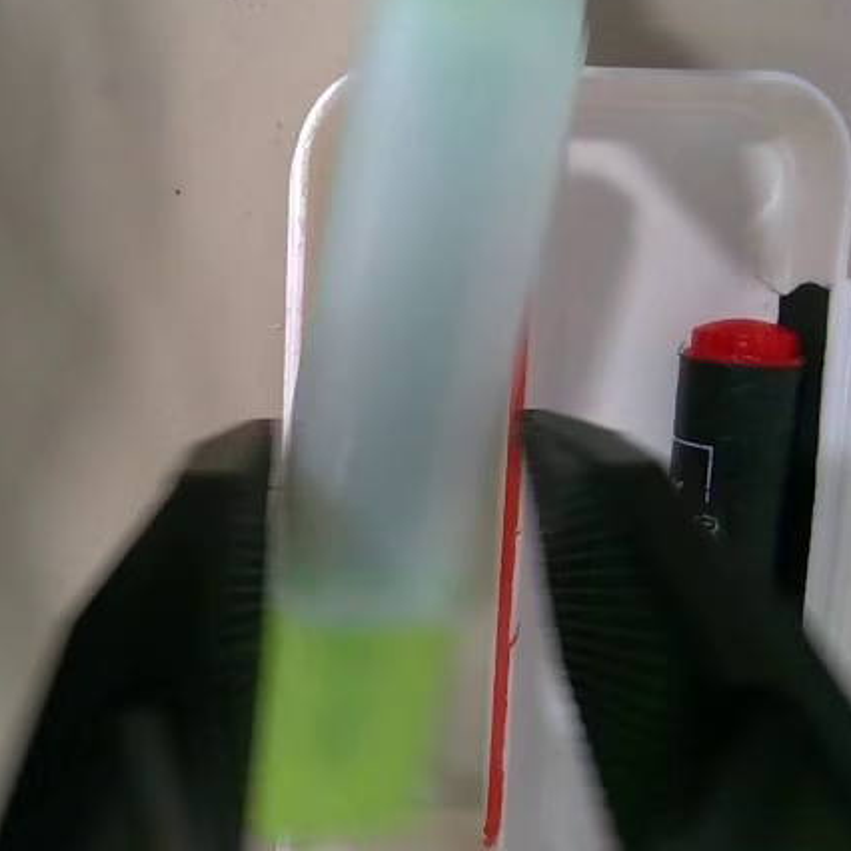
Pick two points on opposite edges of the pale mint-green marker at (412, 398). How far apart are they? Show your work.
True size ~ 2.5 cm
Opposite edges: (299, 378), (505, 416)
Size in the image = sqrt((505 - 299)**2 + (416 - 378)**2) = 209 px
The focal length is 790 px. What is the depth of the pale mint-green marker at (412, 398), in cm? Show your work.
Distance from the camera = focal length * true size / size in the image = 790 * 2.5 / 209 = 9.4 cm
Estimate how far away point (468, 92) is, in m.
0.084
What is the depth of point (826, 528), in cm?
12.9
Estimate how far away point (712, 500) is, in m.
0.134
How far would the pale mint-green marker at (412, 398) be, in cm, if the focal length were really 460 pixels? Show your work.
Distance from the camera = focal length * true size / size in the image = 460 * 2.5 / 209 = 5.5 cm
